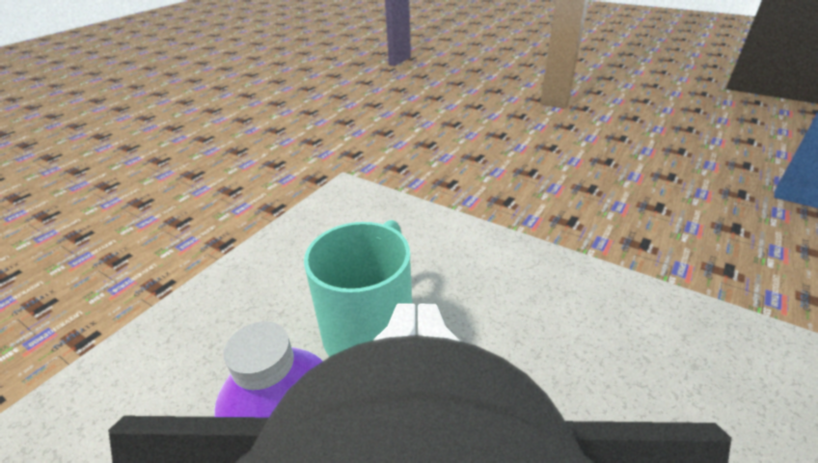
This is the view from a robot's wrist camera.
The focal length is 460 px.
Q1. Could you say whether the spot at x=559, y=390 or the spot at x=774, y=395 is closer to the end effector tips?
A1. The spot at x=559, y=390

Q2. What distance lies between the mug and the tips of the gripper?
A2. 0.237 metres

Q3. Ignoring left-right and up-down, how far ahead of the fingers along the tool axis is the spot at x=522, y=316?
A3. 0.229 metres

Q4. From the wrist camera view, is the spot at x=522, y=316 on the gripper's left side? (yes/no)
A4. No

